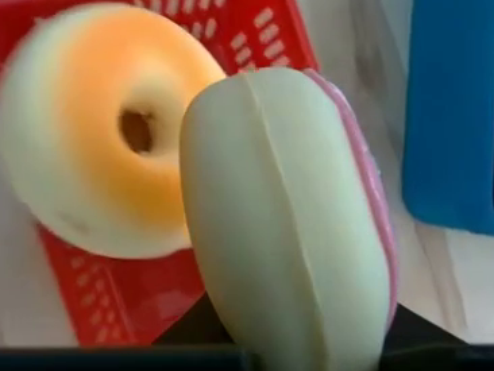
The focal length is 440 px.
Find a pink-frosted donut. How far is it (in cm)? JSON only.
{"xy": [289, 215], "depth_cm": 6.4}
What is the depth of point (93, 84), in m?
0.134
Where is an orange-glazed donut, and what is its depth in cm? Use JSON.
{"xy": [93, 126], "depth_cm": 13.3}
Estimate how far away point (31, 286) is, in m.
0.205
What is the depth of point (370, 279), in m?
0.063
